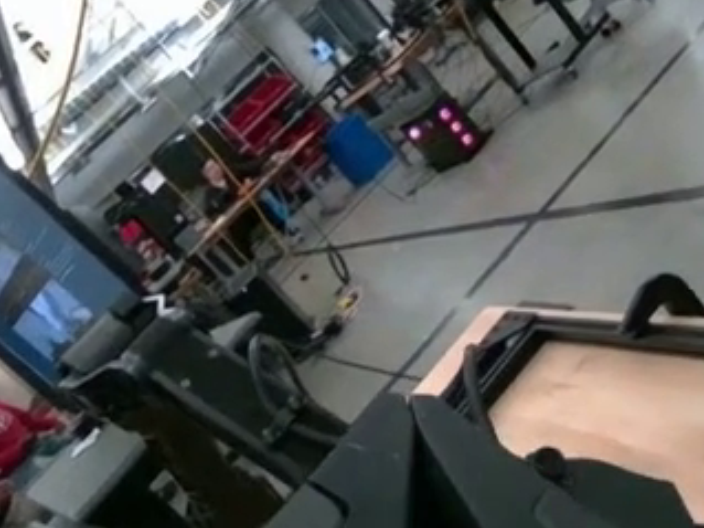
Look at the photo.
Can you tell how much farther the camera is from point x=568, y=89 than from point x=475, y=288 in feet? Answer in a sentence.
My estimate is 4.5 feet.

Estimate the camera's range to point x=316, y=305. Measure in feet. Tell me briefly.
Maybe 15.9 feet.

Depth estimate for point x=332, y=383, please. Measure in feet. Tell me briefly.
12.4 feet.

